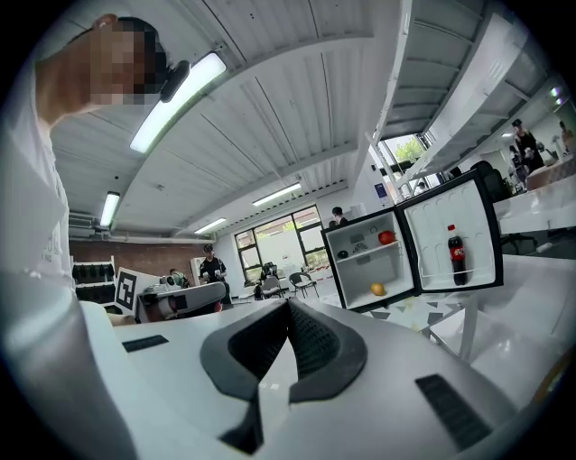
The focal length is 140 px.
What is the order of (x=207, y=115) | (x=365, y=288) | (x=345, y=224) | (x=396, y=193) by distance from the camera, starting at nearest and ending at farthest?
1. (x=345, y=224)
2. (x=365, y=288)
3. (x=396, y=193)
4. (x=207, y=115)

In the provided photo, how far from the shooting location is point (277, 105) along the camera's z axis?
1340 mm

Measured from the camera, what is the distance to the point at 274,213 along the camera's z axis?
14.352ft

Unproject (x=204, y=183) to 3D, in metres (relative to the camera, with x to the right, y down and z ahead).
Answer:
(-1.630, -0.910, 2.352)

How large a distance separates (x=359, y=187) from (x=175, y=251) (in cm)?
634.2

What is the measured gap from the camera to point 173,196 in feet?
7.551

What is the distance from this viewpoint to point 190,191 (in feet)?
7.896

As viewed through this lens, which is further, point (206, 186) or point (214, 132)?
point (206, 186)

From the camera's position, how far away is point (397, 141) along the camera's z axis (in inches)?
141.62

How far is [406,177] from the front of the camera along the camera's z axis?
71.8 centimetres

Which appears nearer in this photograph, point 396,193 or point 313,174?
point 396,193

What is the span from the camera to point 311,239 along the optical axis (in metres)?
4.111

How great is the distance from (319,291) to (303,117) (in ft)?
12.134

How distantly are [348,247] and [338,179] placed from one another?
366.1 cm

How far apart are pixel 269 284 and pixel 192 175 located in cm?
278.2

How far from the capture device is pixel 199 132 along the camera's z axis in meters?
1.336

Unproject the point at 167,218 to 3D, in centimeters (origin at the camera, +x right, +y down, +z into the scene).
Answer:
(-324.0, -30.5, 296.7)

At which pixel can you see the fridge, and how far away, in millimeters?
(374, 261), 770 millimeters
